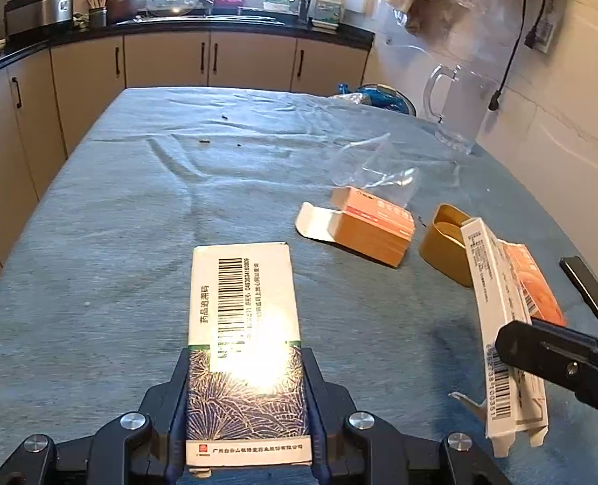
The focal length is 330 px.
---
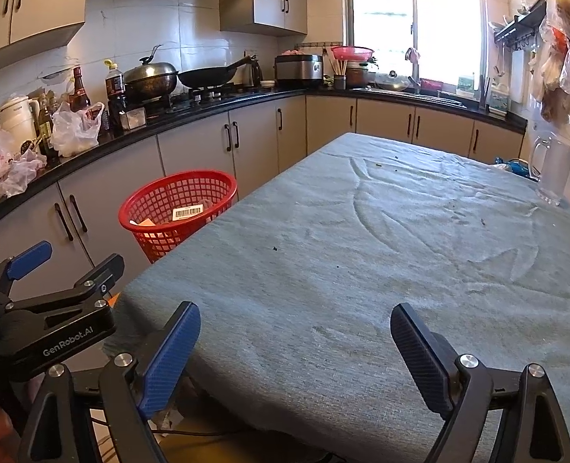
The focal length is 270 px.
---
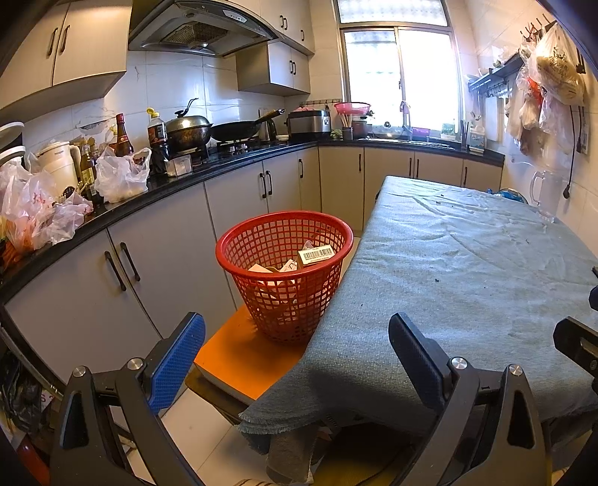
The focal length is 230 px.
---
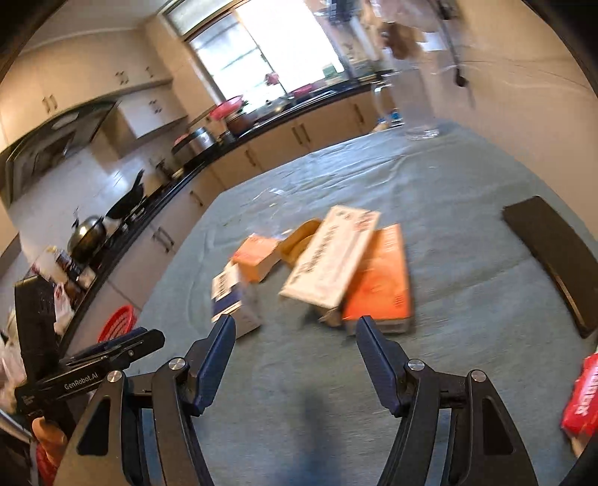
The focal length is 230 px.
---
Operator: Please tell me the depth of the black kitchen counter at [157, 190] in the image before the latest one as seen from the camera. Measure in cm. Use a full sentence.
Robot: In camera coordinates, the black kitchen counter at [157, 190] in the image before the latest one has a depth of 58 cm.
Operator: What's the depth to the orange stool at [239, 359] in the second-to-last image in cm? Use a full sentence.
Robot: The scene depth at the orange stool at [239, 359] in the second-to-last image is 36 cm.
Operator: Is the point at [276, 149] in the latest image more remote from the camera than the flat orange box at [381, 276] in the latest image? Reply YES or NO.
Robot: YES.
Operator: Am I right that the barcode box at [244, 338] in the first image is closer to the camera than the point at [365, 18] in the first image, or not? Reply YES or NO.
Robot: YES.
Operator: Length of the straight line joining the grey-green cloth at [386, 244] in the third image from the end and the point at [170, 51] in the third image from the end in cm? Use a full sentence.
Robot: The real-world distance between the grey-green cloth at [386, 244] in the third image from the end and the point at [170, 51] in the third image from the end is approximately 161 cm.
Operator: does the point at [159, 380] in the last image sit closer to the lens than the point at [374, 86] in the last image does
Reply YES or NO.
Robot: YES.
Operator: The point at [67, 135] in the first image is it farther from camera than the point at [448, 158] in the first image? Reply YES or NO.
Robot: YES.
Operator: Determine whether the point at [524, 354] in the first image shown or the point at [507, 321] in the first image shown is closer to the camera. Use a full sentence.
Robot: Comparing the point at [524, 354] in the first image shown with the point at [507, 321] in the first image shown, the nearer to the camera is the point at [524, 354] in the first image shown.
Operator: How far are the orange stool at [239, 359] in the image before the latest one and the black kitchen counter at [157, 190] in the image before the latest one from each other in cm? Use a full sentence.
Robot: A straight line from the orange stool at [239, 359] in the image before the latest one to the black kitchen counter at [157, 190] in the image before the latest one would be 53 cm long.
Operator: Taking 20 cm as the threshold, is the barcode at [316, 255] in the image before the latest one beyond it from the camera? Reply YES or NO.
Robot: YES.
